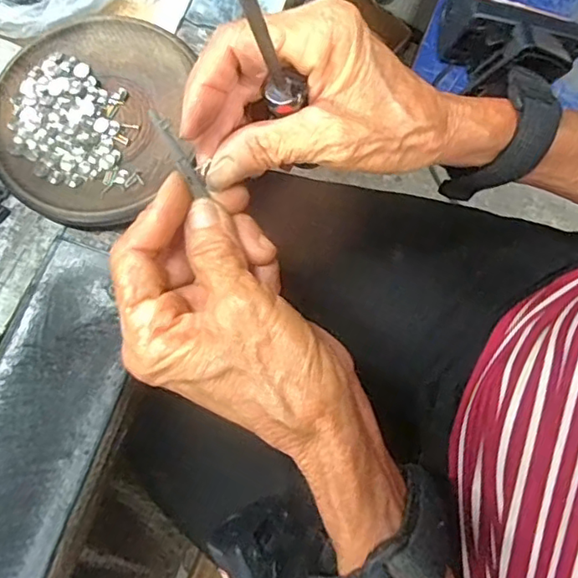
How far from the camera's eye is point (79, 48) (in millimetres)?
289

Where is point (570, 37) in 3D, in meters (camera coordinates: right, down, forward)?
(0.137, -0.123, 0.266)

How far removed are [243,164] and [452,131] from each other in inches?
3.48

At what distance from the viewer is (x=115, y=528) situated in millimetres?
843

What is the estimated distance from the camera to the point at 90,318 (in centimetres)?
26.3

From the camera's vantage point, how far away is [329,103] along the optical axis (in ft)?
0.701

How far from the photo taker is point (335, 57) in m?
0.204

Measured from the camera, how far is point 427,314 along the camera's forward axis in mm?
385

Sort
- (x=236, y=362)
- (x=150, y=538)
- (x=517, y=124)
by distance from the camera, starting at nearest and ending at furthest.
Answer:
(x=236, y=362) < (x=517, y=124) < (x=150, y=538)

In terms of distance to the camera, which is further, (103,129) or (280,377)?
(103,129)

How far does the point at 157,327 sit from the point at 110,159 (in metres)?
0.117

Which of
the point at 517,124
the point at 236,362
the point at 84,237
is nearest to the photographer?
the point at 236,362

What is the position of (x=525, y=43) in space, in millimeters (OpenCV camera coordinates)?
(107, -111, 246)

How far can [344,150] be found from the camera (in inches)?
8.43

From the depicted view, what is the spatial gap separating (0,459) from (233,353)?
0.125 m

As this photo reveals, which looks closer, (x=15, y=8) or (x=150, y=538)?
(x=15, y=8)

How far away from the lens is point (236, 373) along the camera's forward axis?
20.1 centimetres

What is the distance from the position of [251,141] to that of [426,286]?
0.205 meters

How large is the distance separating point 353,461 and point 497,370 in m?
0.165

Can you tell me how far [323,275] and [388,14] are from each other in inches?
30.84

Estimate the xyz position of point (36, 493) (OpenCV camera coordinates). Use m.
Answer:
(-0.106, 0.084, 0.248)

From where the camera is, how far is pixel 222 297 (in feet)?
0.664

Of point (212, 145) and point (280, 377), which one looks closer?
point (280, 377)
